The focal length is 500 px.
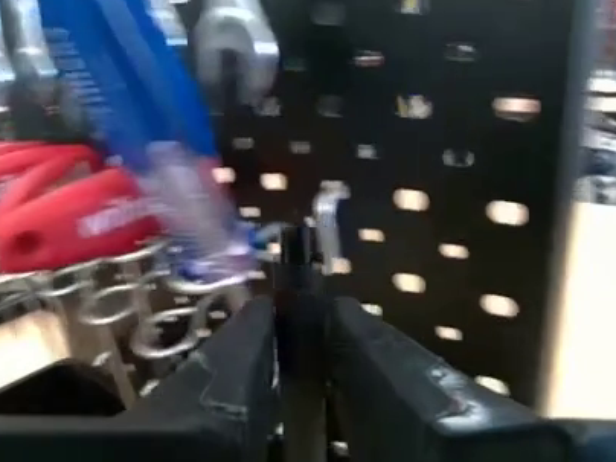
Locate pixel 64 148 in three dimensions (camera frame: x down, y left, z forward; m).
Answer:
(-0.037, 0.110, 0.212)

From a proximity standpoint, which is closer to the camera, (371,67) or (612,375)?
(371,67)

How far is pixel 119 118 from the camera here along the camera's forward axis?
116 millimetres

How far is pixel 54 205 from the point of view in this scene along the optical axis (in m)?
0.141

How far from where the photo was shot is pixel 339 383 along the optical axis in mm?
96

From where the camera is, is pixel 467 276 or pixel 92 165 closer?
pixel 467 276

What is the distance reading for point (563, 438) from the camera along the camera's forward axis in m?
0.039

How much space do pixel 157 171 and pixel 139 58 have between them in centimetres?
2.7

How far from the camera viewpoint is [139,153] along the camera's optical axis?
120 millimetres

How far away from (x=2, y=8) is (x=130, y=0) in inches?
6.66

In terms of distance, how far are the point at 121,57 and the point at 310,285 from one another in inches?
2.71

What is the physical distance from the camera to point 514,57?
119 mm

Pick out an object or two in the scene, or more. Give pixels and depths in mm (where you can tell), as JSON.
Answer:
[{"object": "ring hook", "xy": [166, 325]}, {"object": "blue screwdriver", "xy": [127, 64], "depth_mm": 113}]

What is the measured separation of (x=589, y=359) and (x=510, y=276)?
0.400m

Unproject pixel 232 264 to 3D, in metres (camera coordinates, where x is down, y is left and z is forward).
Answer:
(0.009, 0.021, 0.135)

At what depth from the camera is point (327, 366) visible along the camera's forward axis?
0.336ft

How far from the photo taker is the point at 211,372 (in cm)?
6.9

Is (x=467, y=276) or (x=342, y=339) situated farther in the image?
(x=467, y=276)
